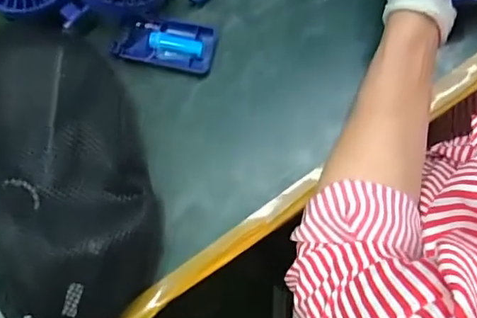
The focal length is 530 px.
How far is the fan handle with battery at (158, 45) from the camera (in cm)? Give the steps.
Edges: (117, 41), (213, 61)
Real span ≈ 9.0 cm
Apparent span = √((213 − 117)² + (61 − 41)²) = 98 px
Depth = focal length × real span / apparent span = 530 × 9.0 / 98 = 48.7 cm
